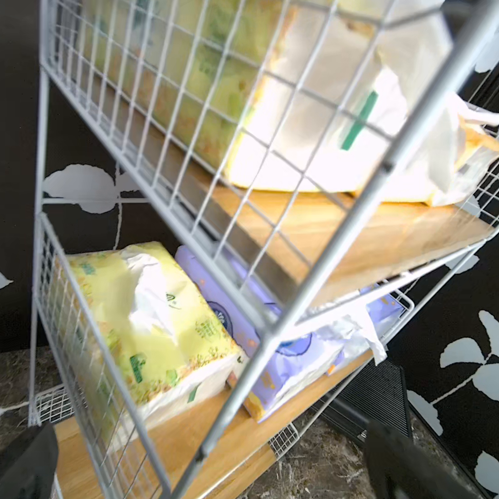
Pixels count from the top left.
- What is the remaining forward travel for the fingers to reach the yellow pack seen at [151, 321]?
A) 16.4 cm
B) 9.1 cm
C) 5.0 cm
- B)
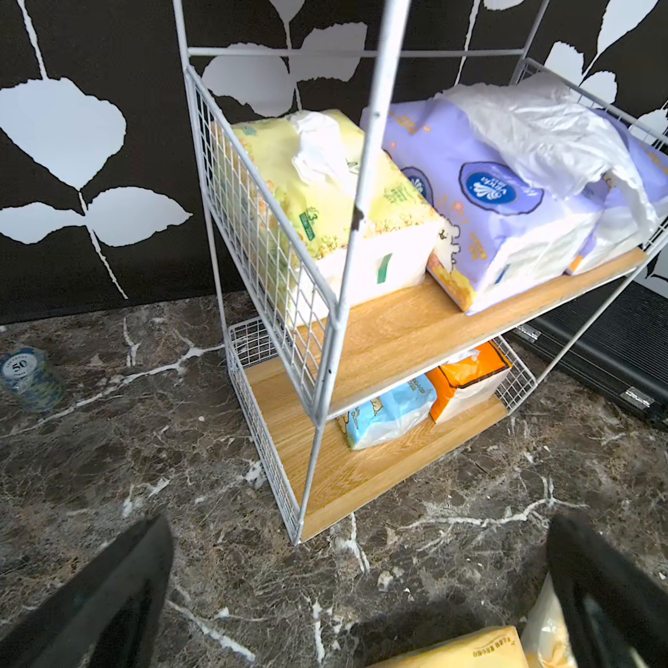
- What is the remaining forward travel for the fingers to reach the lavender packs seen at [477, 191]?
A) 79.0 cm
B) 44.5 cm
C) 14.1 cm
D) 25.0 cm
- C)
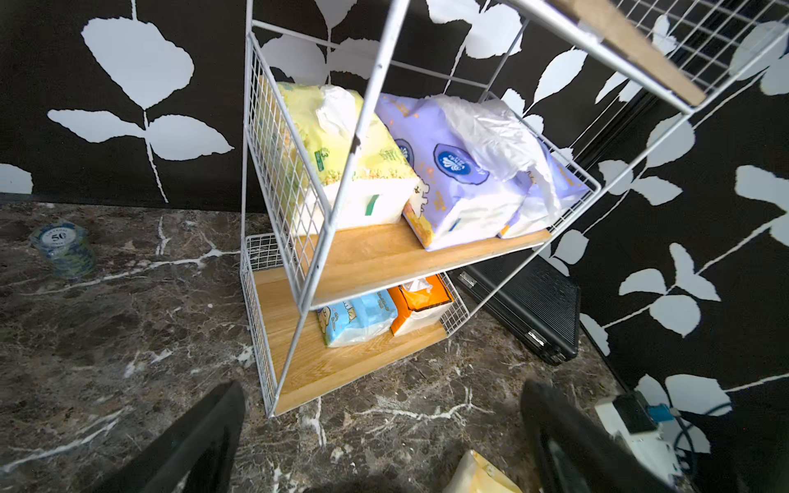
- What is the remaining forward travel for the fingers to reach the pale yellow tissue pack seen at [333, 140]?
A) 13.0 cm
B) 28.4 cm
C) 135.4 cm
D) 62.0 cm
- A)
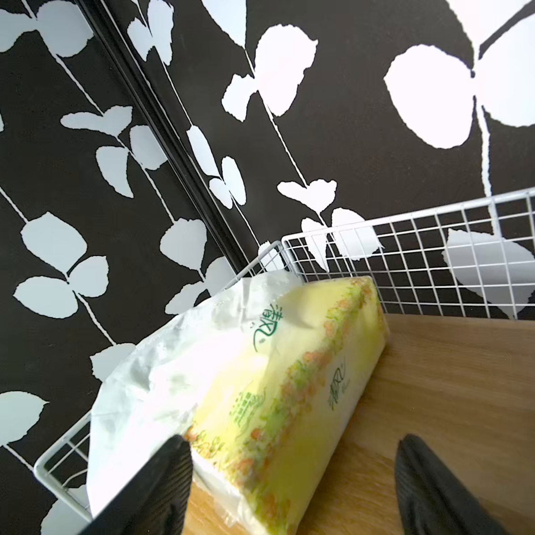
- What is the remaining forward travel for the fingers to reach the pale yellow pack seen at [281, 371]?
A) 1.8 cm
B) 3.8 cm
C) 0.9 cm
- B)
